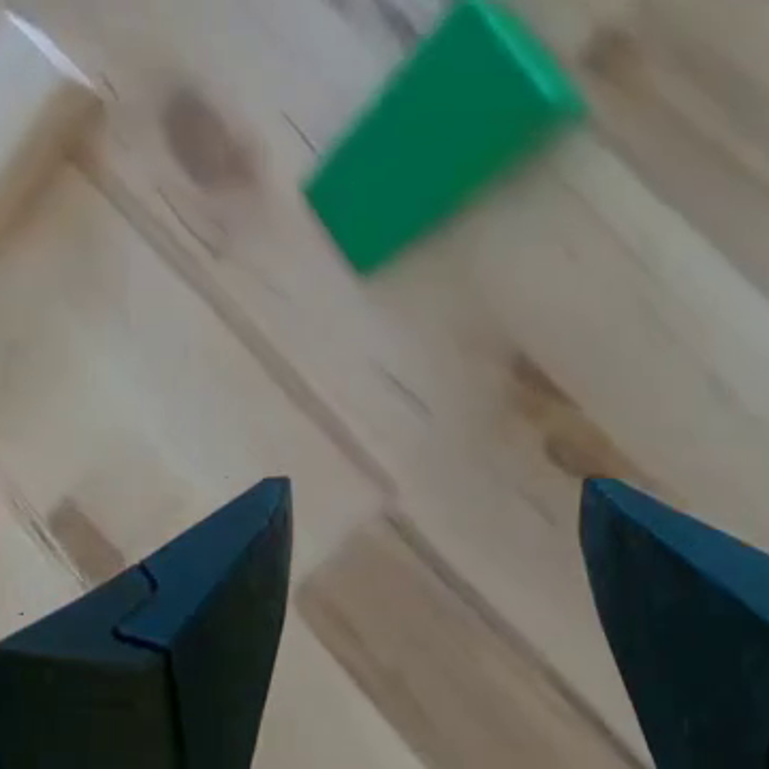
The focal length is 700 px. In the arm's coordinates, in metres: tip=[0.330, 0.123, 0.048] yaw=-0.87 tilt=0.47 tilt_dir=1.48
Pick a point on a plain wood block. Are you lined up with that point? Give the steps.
Plain wood block: pixel (3, 124)
Spot straight below the gripper: (508, 457)
Offset right in the image ≈ -0.131 m
Offset up in the image ≈ 0.085 m
Image right, in the arm's axes = (cos(yaw), sin(yaw)) = (cos(-0.87), sin(-0.87)) = (0.645, -0.764)
Image up, in the arm's axes = (-sin(yaw), cos(yaw)) = (0.764, 0.645)
Move = offset right × image right + offset up × image up = -0.131 × (0.645, -0.764) + 0.085 × (0.764, 0.645) = (-0.020, 0.155) m
Goal = tip + move = (0.330, 0.123) + (-0.020, 0.155) = (0.310, 0.278) m
Distance to move = √((-0.020)² + 0.155²) = 0.156 m
Lined up (within 0.02 m)? 0.156 ≥ 0.02, so no
